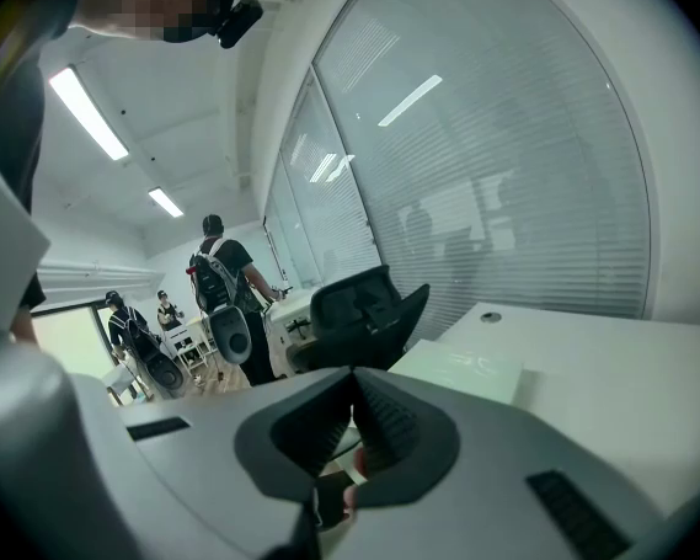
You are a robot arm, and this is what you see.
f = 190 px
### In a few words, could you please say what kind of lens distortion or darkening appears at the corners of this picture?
Fisheye distortion with dark corners

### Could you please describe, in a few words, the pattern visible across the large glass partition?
Thin horizontal lines, like blinds

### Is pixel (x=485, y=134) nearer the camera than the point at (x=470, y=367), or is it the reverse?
The point at (x=470, y=367).

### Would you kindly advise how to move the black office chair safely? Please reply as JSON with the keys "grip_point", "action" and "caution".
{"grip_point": "the frame of the backrest", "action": "pull it slowly and steadily away from the desk", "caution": "avoid bumping the desk or the glass partition"}

